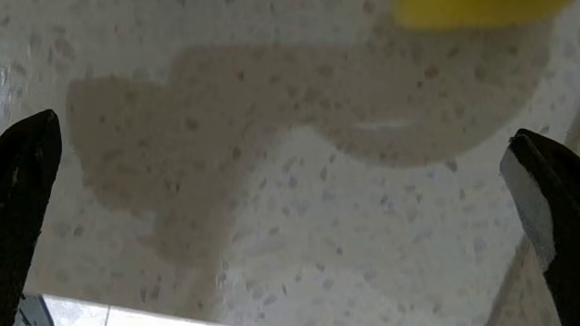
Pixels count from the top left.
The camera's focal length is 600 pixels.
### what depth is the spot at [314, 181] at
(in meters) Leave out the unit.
0.17

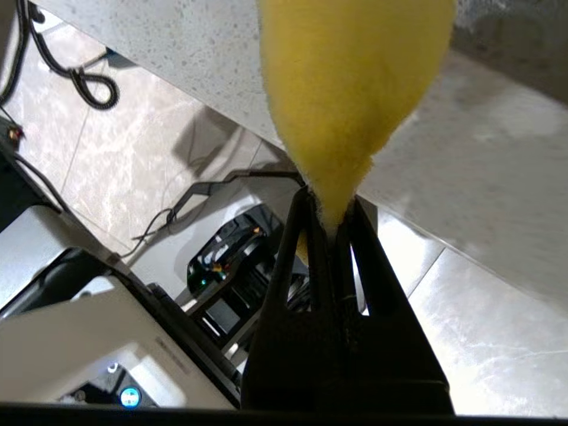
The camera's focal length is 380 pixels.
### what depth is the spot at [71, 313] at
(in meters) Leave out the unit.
0.26

